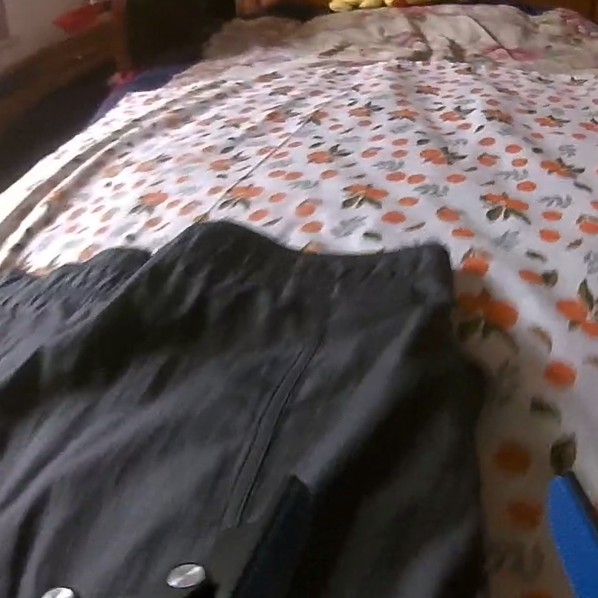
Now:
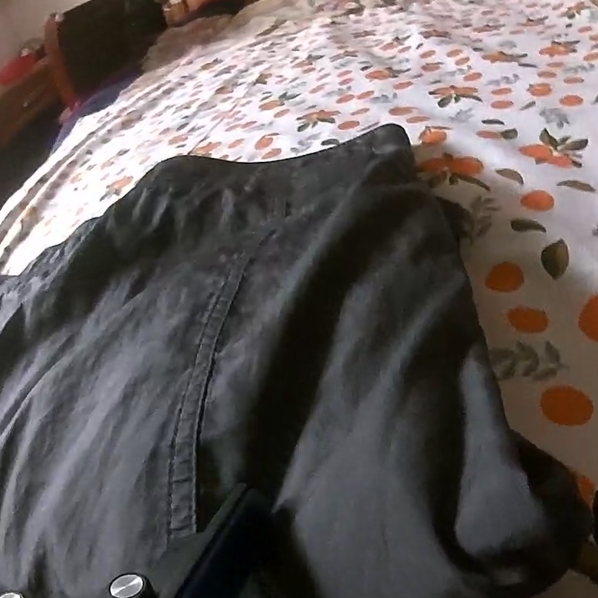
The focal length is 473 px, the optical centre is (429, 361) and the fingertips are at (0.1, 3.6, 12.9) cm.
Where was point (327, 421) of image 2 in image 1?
out of view
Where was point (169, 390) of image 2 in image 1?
[197, 549]
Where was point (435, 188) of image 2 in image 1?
[466, 342]
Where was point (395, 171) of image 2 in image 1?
[434, 338]
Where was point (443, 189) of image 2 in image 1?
[474, 343]
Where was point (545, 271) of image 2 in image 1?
[550, 466]
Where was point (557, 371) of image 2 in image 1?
[538, 574]
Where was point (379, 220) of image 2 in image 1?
[411, 414]
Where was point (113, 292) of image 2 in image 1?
[136, 372]
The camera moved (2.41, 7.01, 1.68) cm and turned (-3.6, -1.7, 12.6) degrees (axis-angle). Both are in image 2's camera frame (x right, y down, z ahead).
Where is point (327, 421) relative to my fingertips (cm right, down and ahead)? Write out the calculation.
In image 1: out of view, so can't triangulate
Depth by eye ≈ 13.6 cm
Right of the camera = (x - centre x) · depth / focal length = (327 - 429) · 13.6 / 473 = -2.9 cm
Down from the camera = (y - centre y) · depth / focal length = (421 - 361) · 13.6 / 473 = 1.7 cm
Offset = (right, down, depth) - fingertips = (-2.9, 1.7, 13.6) - (0.1, 3.6, 12.9) = (-3.0, -1.9, 0.7) cm
Is that point where the fingertips would close? maybe
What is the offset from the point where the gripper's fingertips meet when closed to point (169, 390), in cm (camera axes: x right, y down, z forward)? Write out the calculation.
In image 1: (197, 549)
Lens distortion: too large to triangulate
Depth by eye ≈ 15.0 cm
Right of the camera ≈ -9.3 cm
Down from the camera ≈ 1.0 cm
Offset = (right, down, depth) - fingertips = (-9.3, 1.0, 15.0) - (0.1, 3.6, 12.9) = (-9.4, -2.6, 2.1) cm
Is that point where the fingertips would close? no
